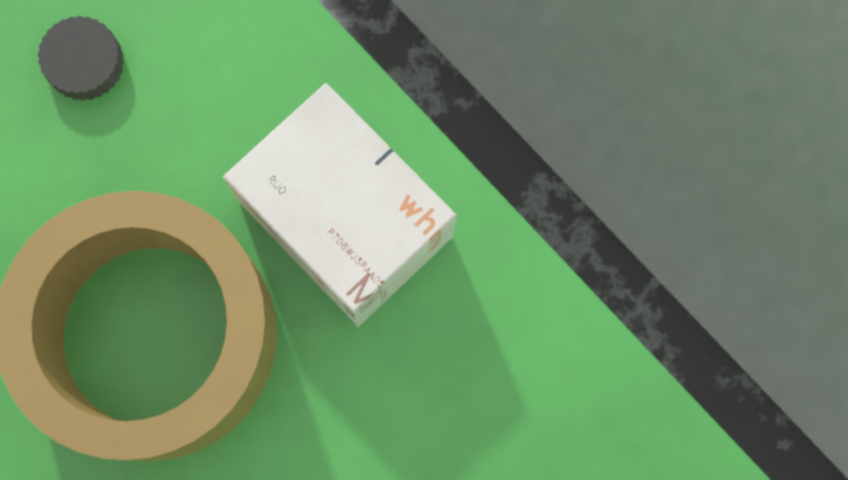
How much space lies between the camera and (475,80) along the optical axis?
1535 mm

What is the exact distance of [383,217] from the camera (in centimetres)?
51.4

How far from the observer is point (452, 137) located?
1.550 meters

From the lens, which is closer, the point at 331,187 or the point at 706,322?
the point at 331,187

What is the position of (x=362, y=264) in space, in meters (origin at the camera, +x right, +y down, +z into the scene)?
(-0.024, 0.010, 0.510)

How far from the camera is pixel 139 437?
1.641ft

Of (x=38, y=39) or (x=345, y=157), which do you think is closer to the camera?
(x=345, y=157)

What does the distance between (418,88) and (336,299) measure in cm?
105.0

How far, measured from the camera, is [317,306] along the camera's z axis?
0.558 metres

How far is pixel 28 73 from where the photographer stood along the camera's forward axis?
1.887 feet

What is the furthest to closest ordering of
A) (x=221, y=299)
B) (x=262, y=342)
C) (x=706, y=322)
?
1. (x=706, y=322)
2. (x=221, y=299)
3. (x=262, y=342)

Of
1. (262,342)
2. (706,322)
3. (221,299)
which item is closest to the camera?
(262,342)

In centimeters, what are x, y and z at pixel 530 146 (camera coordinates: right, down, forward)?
(12.6, -11.1, 154.9)

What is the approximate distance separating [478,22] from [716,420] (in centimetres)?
53.2

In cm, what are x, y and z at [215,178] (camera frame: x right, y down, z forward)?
(-9.1, -2.7, 56.8)

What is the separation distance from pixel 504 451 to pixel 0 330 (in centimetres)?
21.0

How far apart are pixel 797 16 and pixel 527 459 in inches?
15.49

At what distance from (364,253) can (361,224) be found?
0.012 m

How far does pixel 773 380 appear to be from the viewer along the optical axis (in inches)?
56.59

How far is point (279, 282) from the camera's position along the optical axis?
56.0cm

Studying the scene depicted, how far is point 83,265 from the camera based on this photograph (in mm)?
541

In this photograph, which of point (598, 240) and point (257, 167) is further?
point (598, 240)

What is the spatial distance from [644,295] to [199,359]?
102.7cm
